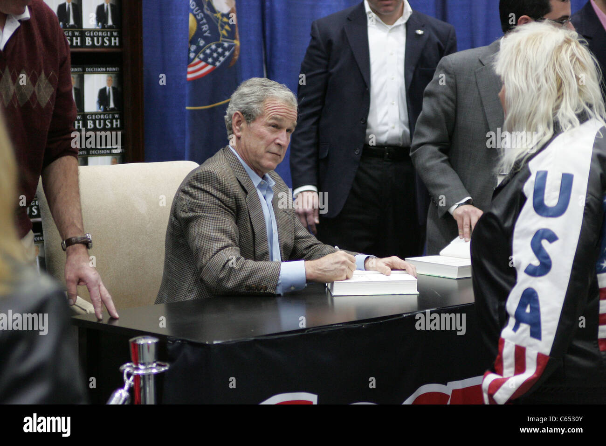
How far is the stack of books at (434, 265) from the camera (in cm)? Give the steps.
Endpoints: (405, 259), (470, 257)
True size ≈ 21.9 cm
Size in the image = √((470 - 405)² + (259 - 257)²) = 65 px
Focal length ≈ 730 px
Depth = focal length · true size / size in the image = 730 · 21.9 / 65 = 246.0 cm
